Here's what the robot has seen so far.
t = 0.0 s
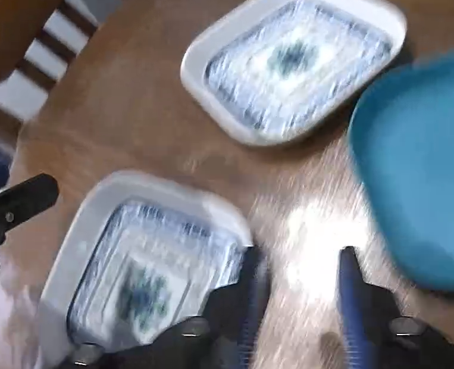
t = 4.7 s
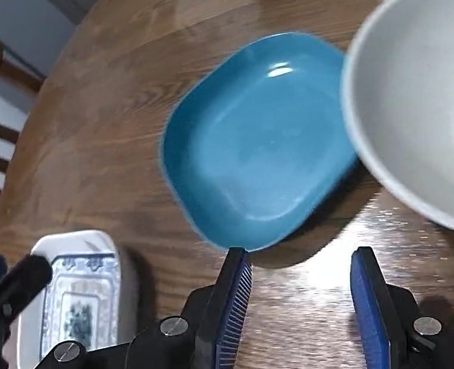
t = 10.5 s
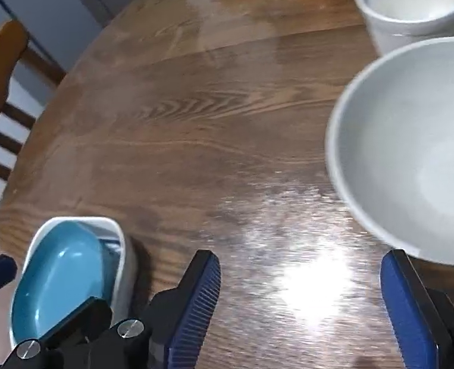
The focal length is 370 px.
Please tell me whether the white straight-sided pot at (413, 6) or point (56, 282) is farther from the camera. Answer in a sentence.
When the white straight-sided pot at (413, 6) and point (56, 282) are compared by camera distance, the farther is point (56, 282).
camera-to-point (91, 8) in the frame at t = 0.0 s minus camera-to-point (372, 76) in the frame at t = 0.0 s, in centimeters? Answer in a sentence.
The depth gap between point (372, 76) in the frame at t = 0.0 s and the farther point (91, 8) in the frame at t = 0.0 s is 134.2 cm.
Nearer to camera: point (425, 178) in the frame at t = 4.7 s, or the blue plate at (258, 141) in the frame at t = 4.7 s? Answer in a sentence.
Comparing point (425, 178) in the frame at t = 4.7 s and the blue plate at (258, 141) in the frame at t = 4.7 s, the smaller distance from the camera belongs to point (425, 178) in the frame at t = 4.7 s.
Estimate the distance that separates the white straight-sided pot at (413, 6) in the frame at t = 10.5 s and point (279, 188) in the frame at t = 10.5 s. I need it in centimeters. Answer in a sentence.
The estimated distance from point (279, 188) in the frame at t = 10.5 s to the white straight-sided pot at (413, 6) in the frame at t = 10.5 s is 18.0 cm.
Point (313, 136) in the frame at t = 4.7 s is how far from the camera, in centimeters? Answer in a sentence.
The distance between the lens and point (313, 136) in the frame at t = 4.7 s is 21.0 cm.
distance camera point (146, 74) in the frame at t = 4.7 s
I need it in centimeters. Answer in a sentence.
Along the camera's viewing axis, point (146, 74) in the frame at t = 4.7 s is 35.4 cm out.
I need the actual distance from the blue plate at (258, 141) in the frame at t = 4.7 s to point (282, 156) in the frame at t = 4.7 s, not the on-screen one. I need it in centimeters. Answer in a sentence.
The 3D distance between the blue plate at (258, 141) in the frame at t = 4.7 s and point (282, 156) in the frame at t = 4.7 s comes to 2.3 cm.
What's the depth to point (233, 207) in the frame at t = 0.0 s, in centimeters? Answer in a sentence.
The depth of point (233, 207) in the frame at t = 0.0 s is 23.0 cm.
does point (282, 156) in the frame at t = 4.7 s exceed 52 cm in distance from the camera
Nope.
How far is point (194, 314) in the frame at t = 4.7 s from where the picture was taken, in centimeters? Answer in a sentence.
The depth of point (194, 314) in the frame at t = 4.7 s is 9.1 cm.
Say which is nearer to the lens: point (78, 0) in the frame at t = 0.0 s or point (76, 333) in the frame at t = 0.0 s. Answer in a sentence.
Of the two, point (78, 0) in the frame at t = 0.0 s and point (76, 333) in the frame at t = 0.0 s, the one nearest the camera is point (76, 333) in the frame at t = 0.0 s.
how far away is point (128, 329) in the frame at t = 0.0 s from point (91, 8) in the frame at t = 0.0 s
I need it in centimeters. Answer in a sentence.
The direct distance between point (91, 8) in the frame at t = 0.0 s and point (128, 329) in the frame at t = 0.0 s works out to 175.0 cm.
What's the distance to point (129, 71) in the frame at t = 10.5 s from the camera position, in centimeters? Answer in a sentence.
The camera is separated from point (129, 71) in the frame at t = 10.5 s by 46.3 cm.
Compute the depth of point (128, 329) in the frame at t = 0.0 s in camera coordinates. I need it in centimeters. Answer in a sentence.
The camera is separated from point (128, 329) in the frame at t = 0.0 s by 21.6 cm.
